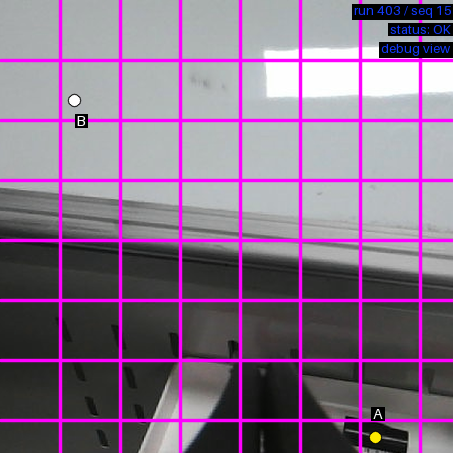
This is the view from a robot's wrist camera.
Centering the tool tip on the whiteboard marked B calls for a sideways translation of 3.4 inches left.
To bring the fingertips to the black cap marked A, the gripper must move 2.7 inches right, 5.8 inches down and 6.6 inches forward.
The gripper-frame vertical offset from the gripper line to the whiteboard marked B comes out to 1.9 inches up.
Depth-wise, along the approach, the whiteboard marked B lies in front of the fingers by 6.5 inches.
